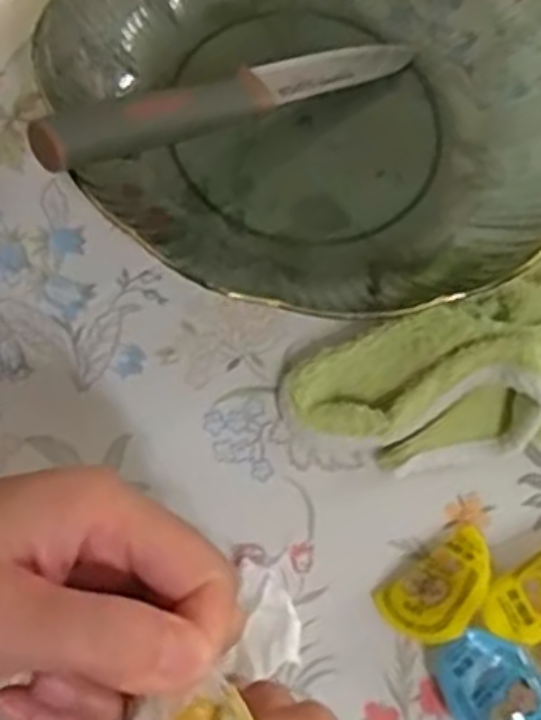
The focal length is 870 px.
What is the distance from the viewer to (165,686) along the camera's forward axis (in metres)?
0.224

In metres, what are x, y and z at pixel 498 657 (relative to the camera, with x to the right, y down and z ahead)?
(0.081, 0.106, 0.335)

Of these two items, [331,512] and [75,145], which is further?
[331,512]

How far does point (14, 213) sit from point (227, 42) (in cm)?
14.2

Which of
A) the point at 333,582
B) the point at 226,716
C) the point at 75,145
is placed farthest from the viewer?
the point at 333,582

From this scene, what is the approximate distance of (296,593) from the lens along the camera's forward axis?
350 mm

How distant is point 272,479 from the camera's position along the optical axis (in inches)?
14.29

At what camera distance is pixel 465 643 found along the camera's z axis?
1.106 ft

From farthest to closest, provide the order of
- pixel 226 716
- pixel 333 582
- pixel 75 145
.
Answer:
pixel 333 582 → pixel 75 145 → pixel 226 716

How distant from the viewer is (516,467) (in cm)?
37.9

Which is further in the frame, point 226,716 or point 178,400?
point 178,400

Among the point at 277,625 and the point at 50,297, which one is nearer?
the point at 277,625

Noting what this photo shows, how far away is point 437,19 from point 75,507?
0.327 meters

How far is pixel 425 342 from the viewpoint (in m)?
0.366

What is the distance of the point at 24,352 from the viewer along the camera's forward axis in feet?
1.193

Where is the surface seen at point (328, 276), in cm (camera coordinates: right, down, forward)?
(2.5, -3.8, 39.1)

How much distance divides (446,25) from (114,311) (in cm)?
22.6

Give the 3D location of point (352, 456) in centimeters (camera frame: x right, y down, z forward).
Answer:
(3.3, 3.9, 36.9)

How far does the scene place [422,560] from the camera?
1.163ft

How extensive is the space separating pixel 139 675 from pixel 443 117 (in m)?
0.314

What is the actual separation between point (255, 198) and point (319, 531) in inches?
6.01

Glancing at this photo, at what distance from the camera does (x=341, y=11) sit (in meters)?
0.446

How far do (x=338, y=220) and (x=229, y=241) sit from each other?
53mm
